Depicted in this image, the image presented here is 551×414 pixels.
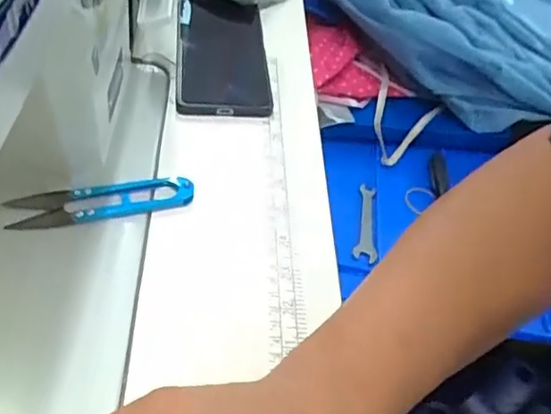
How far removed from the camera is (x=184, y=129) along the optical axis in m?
0.467

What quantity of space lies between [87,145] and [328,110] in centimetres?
51.4

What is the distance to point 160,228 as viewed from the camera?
482mm

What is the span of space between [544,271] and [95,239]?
10.11 inches

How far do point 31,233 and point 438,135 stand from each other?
0.667m

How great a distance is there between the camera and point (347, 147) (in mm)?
870

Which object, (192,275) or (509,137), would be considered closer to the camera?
(192,275)

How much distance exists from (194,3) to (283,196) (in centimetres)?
26.6

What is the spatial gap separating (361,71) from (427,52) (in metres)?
0.108

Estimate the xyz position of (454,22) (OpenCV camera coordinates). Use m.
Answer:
(0.250, -0.258, 0.848)

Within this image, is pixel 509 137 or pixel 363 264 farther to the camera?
pixel 509 137

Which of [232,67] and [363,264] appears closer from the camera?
[232,67]

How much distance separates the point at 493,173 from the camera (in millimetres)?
361

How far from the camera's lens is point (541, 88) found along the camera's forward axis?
35.26 inches

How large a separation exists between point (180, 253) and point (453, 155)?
21.98 inches

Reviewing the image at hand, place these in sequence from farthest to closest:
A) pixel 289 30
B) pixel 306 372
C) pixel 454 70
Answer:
pixel 454 70 → pixel 289 30 → pixel 306 372

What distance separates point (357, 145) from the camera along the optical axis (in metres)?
0.883

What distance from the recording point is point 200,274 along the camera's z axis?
18.94 inches

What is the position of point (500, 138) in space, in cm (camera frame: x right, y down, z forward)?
(33.8, -10.4, 91.9)

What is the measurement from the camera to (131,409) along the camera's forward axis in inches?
10.35

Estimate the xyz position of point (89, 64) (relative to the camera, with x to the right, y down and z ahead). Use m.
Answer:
(-0.112, -0.086, 0.356)

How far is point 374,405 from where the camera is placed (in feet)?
0.872

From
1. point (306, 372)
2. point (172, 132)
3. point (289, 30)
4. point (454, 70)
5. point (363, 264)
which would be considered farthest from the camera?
point (454, 70)
